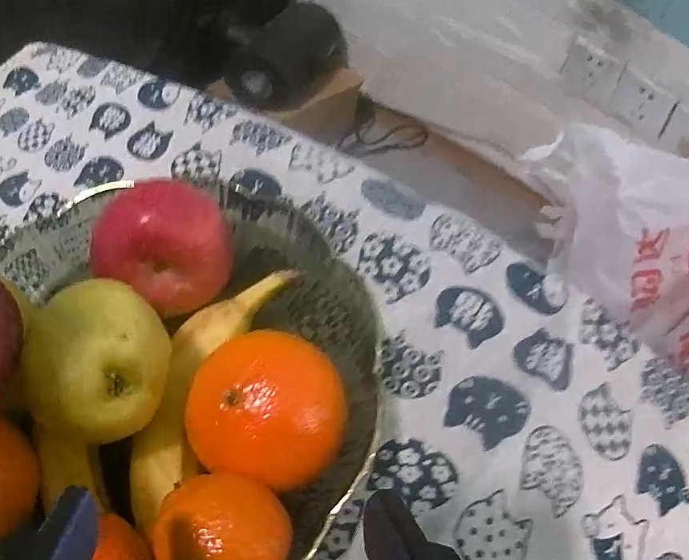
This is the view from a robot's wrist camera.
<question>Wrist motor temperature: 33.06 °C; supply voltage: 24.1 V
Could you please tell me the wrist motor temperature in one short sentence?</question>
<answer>The wrist motor temperature is 33.06 °C.</answer>
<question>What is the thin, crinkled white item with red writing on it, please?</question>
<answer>A plastic bag</answer>
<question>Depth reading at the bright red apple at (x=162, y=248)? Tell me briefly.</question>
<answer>The depth is 215 mm.</answer>
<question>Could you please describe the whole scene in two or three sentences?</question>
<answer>A clear glass bowl of apples, oranges and bananas sits on a table covered with a white cloth printed with dark cat shapes. A white plastic bag with red writing is on the right, and a dark rounded object and a cable are in the background near a wall with sockets. Two dark gripper fingers reach in from the bottom edge.</answer>
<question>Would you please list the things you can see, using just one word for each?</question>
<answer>Apples, oranges, bananas, bowl, tablecloth, bag, cable, sockets</answer>
